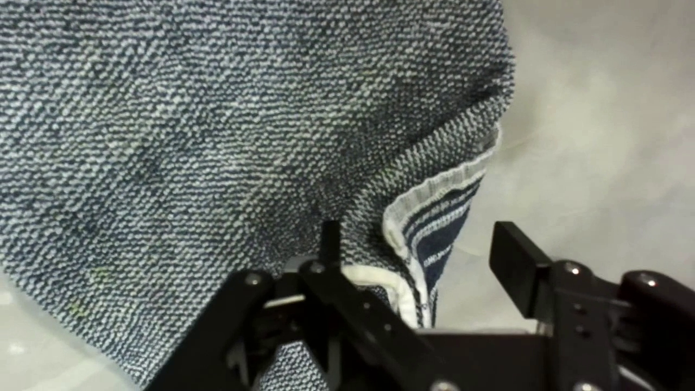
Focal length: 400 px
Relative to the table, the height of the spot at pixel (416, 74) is 0.031 m.
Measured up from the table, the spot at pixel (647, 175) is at 0.000 m.
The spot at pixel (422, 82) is 0.031 m above the table.
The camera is 0.201 m above the table.
